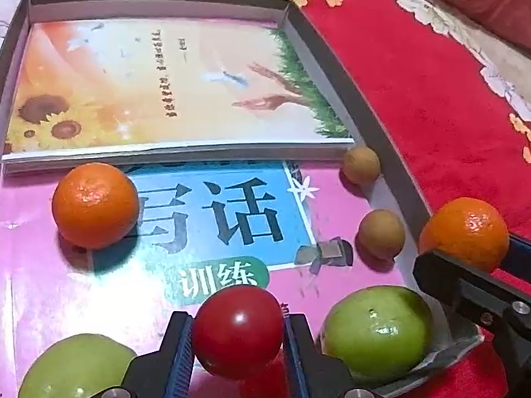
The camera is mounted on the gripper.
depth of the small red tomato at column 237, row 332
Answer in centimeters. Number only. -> 10.5
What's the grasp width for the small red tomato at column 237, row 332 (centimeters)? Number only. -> 2.7
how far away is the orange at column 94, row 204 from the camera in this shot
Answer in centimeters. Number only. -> 15.3
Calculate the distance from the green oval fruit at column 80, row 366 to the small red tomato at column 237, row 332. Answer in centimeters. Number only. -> 5.3
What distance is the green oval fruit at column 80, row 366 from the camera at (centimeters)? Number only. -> 11.1
